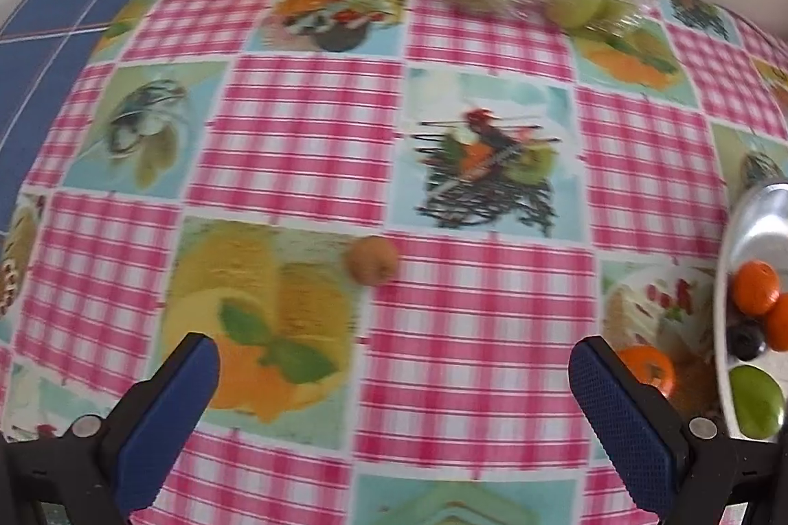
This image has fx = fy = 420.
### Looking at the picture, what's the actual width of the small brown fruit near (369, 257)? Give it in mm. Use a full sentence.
In reality, the small brown fruit near (369, 257) is 26mm wide.

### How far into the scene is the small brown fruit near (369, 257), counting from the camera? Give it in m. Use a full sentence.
The small brown fruit near (369, 257) is at a depth of 0.202m.

